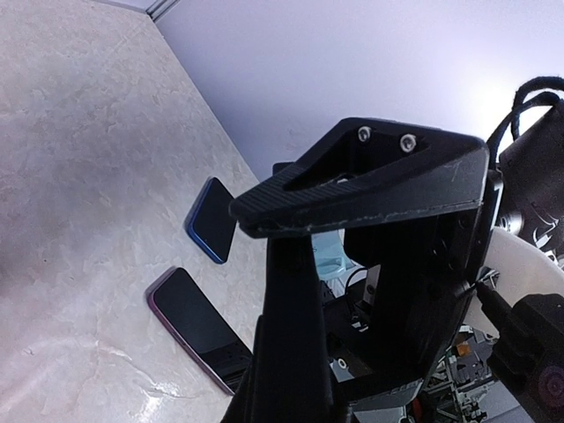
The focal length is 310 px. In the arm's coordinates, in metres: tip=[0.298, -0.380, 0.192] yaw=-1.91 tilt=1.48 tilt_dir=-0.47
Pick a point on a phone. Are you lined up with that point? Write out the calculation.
Phone: at (179, 303)
Where the gripper would land if lowered straight down: (75, 408)
Error right in the image ≈ 0.062 m
Error up in the image ≈ 0.144 m
Image right, in the arm's axes = (cos(yaw), sin(yaw)) = (cos(-1.91), sin(-1.91)) = (-0.333, -0.943)
Image up, in the arm's axes = (-sin(yaw), cos(yaw)) = (0.943, -0.333)
Move = error right × image right + error up × image up = 0.062 × (-0.333, -0.943) + 0.144 × (0.943, -0.333) = (0.115, -0.106) m
New position = tip + move = (0.298, -0.380) + (0.115, -0.106) = (0.413, -0.486) m
Distance to move = √(0.115² + (-0.106)²) = 0.156 m
Lined up (within 0.02 m)? 0.156 ≥ 0.02, so no
